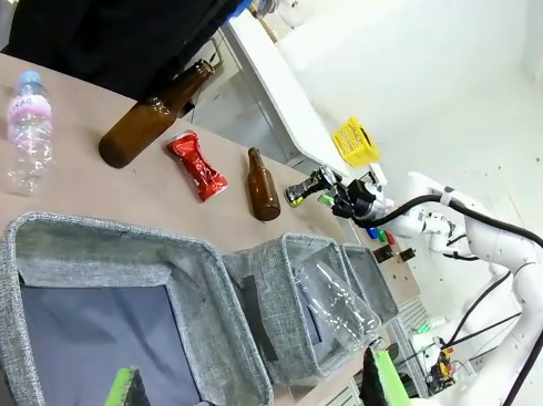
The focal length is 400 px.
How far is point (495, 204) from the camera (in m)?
2.961
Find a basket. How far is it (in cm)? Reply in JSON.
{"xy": [64, 278], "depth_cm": 38.3}
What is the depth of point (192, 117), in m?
2.465
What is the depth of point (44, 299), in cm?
35.5
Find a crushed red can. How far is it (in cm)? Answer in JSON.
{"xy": [209, 181], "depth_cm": 65.6}
